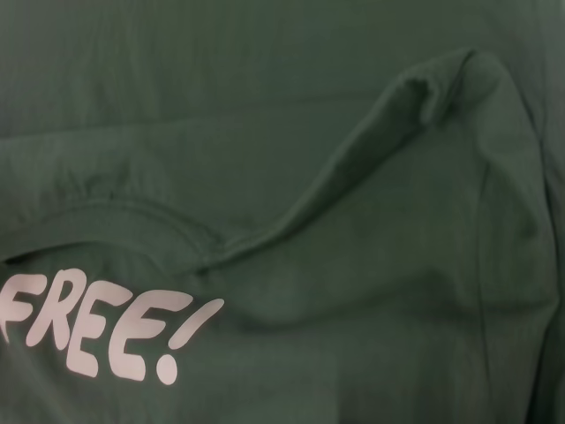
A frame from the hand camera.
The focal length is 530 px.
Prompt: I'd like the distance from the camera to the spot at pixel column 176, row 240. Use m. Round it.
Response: about 0.30m

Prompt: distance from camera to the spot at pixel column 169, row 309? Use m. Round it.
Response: about 0.29m

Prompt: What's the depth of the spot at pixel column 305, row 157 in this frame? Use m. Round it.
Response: about 0.27m

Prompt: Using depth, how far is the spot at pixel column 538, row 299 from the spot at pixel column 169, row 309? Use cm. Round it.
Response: about 18cm

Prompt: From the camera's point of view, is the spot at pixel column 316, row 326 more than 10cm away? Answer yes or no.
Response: yes

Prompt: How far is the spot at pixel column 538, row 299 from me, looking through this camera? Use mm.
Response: about 198mm

